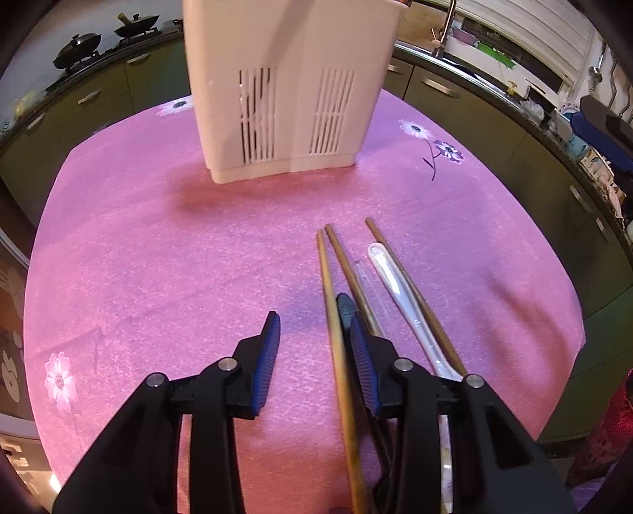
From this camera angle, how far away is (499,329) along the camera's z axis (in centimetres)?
14.7

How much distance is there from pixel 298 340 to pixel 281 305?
23 millimetres

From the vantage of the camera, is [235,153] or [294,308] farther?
[235,153]

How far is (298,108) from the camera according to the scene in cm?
14.6

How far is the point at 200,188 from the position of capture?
0.594 feet

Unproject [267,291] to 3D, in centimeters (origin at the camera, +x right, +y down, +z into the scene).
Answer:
(-2.8, 1.9, 14.3)

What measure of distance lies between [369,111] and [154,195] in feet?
0.627

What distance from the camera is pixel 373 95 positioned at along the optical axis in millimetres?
150

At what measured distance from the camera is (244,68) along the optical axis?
108mm

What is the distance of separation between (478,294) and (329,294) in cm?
12.3

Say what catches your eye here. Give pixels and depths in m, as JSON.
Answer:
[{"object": "white slotted utensil holder", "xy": [285, 91], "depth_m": 0.131}, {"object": "white plastic spoon", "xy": [396, 284], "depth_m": 0.156}, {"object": "pink tablecloth", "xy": [158, 257], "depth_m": 0.144}]

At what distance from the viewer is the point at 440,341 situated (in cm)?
13.8

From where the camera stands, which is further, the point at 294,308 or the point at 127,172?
the point at 127,172

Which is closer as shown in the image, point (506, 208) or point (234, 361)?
point (234, 361)

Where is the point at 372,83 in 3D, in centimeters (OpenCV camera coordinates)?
(4.2, -12.8, 14.0)

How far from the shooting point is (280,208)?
0.179m

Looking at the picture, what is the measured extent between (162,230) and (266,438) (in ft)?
0.511

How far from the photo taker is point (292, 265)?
155mm
